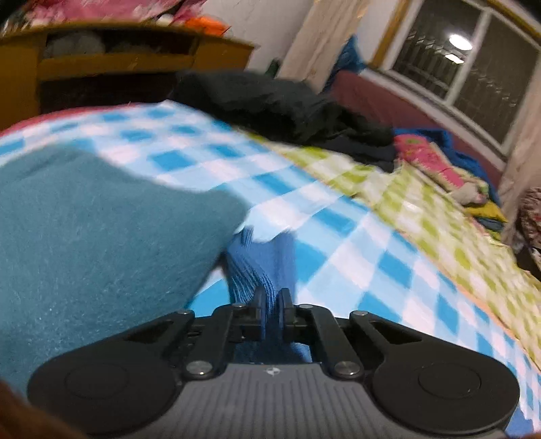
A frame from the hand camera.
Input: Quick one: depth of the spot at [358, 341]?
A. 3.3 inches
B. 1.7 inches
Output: A
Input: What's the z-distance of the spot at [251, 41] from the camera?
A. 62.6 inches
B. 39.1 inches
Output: A
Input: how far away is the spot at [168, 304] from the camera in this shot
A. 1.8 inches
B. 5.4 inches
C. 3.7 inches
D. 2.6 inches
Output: B
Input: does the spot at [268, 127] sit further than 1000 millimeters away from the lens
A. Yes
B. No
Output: B
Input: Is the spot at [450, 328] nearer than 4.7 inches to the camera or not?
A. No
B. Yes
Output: A
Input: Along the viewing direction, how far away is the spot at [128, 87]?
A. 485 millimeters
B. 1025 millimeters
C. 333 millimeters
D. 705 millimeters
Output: D
